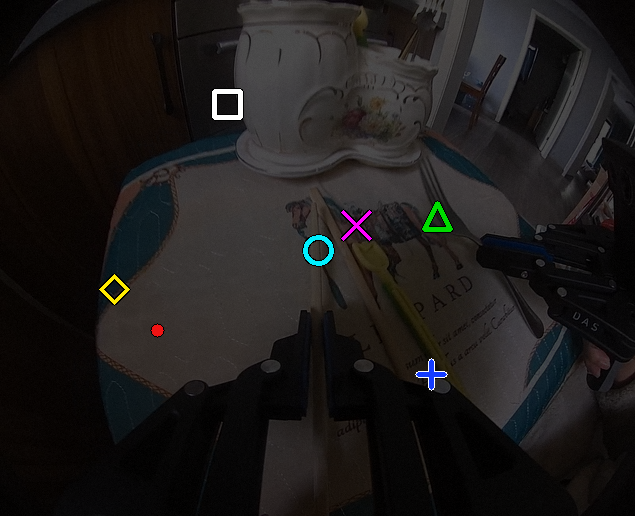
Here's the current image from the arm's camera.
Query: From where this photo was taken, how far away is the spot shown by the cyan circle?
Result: It's 167 mm away.
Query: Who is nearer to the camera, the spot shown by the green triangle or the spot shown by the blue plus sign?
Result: The spot shown by the blue plus sign, it seems.
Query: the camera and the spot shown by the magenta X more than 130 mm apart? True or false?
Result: true
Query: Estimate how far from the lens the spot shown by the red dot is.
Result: It's about 126 mm away.
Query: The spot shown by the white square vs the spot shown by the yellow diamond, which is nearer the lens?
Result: The spot shown by the yellow diamond is closer to the camera.
